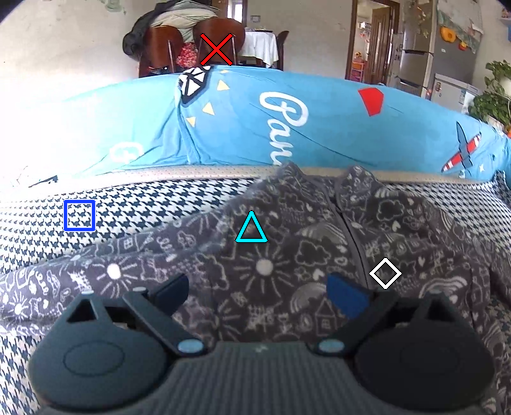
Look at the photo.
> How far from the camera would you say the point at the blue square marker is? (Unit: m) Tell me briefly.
Its depth is about 0.31 m.
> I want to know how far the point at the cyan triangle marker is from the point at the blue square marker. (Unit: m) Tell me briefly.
~0.29 m
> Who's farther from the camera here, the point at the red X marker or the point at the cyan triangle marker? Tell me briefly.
The point at the red X marker is the farther one.
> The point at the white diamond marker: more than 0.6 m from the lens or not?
No
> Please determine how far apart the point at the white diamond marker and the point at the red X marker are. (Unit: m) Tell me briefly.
Roughly 1.67 m.
